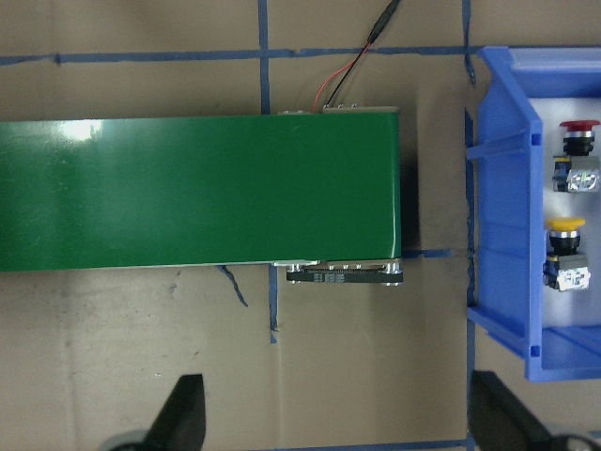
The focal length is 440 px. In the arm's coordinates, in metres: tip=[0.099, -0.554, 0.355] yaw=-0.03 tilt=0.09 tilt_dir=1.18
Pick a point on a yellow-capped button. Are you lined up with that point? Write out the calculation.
Yellow-capped button: pixel (560, 225)
Going straight down, the gripper lands at: (305, 272)
Offset right in the picture ≈ 0.270 m
Offset up in the picture ≈ 0.045 m
Picture right, in the arm's axes = (cos(yaw), sin(yaw)) = (cos(-0.03), sin(-0.03)) = (1.000, -0.030)
Picture up, in the arm's axes = (-sin(yaw), cos(yaw)) = (0.030, 1.000)
Move = offset right × picture right + offset up × picture up = 0.270 × (1.000, -0.030) + 0.045 × (0.030, 1.000) = (0.271, 0.037) m
Goal = tip + move = (0.099, -0.554) + (0.271, 0.037) = (0.370, -0.517) m
Length of the move = √(0.271² + 0.037²) = 0.274 m
Lined up (within 0.02 m)? 0.274 ≥ 0.02, so no
